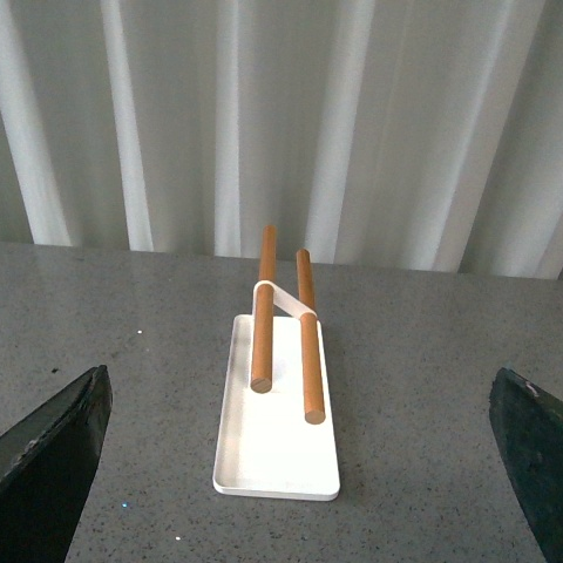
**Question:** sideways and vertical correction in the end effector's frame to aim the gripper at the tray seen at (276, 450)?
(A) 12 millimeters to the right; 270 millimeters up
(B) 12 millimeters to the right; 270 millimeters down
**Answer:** B

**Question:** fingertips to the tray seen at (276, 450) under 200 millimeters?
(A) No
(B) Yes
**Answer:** A

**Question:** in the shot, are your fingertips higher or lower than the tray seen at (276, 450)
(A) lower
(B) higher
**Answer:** B

